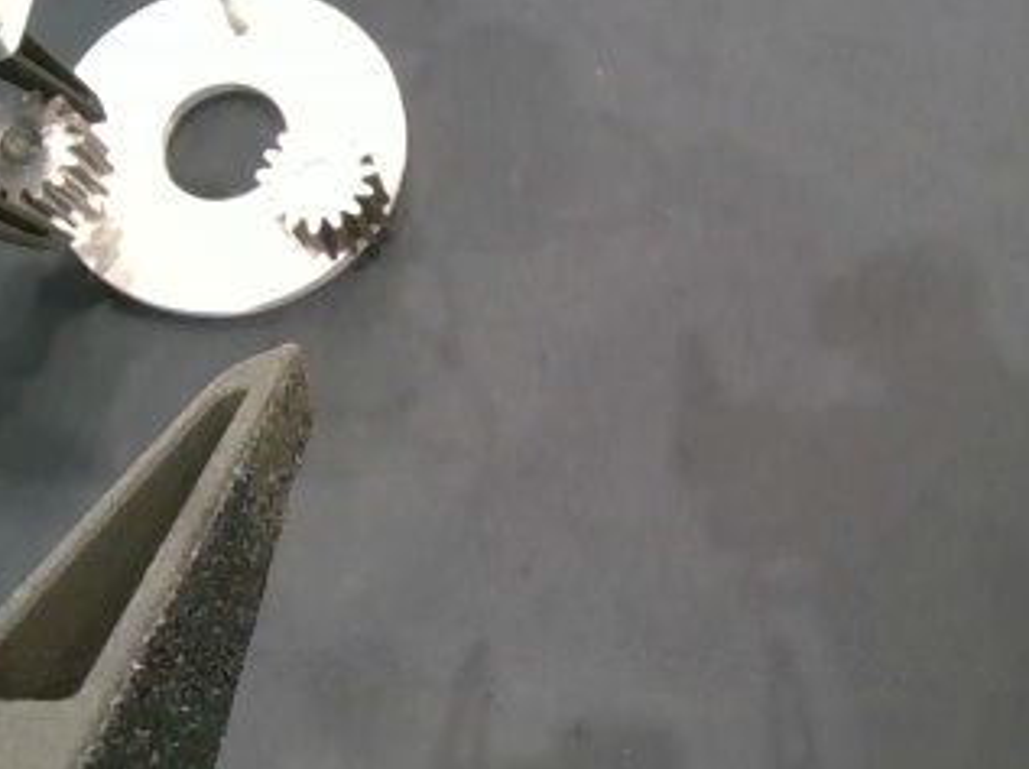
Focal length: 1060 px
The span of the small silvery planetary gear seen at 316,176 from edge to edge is 3.9 cm.
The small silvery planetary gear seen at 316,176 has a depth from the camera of 39.4 cm.
